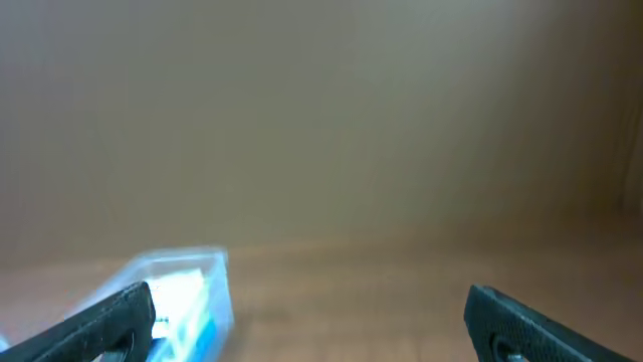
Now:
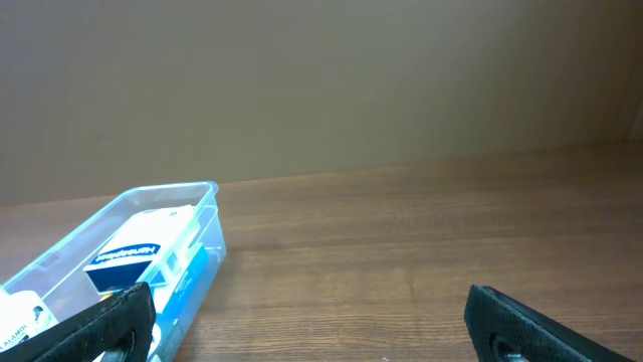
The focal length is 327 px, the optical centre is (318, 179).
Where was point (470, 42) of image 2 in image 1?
[462, 119]
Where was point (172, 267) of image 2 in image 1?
[182, 341]
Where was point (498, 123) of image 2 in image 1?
[496, 190]
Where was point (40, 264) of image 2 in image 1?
hidden
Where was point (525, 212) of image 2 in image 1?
[529, 281]
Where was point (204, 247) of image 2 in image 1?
[213, 320]
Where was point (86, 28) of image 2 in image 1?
[116, 109]
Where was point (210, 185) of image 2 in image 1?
[220, 256]
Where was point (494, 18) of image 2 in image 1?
[482, 98]
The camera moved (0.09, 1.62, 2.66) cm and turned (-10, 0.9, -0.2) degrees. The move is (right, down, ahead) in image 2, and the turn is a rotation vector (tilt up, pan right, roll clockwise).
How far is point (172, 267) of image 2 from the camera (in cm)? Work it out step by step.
Match in image 1: (182, 341)
Lens distortion: small
Corrected for the turn = (182, 341) rotated by (10, -0.9, 0.2) degrees = (185, 275)
Parallax in x = 185 - 172 = 13 px
Pixels from centre = 185 - 318 = -133 px
Depth = (focal length * move right - pixels from centre * move ahead) / parallax = (327 * 0.09 - (-133) * 2.66) / 13 = (29.43 - (-353.78)) / 13 = 383.21 / 13 = 29.5 cm
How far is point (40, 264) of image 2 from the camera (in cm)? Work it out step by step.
Match in image 1: hidden, so can't triangulate
Depth ≈ 30.1 cm
